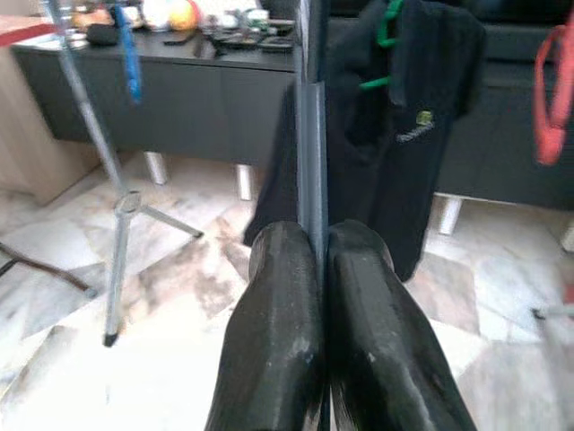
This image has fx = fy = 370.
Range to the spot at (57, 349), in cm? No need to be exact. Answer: 92 centimeters.
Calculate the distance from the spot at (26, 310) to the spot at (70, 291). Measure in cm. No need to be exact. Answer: 11 centimeters.
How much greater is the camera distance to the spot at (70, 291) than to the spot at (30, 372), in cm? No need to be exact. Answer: 18 centimeters.
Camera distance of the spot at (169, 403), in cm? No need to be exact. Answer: 82 centimeters.
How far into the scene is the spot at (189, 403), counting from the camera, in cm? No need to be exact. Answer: 82 centimeters.
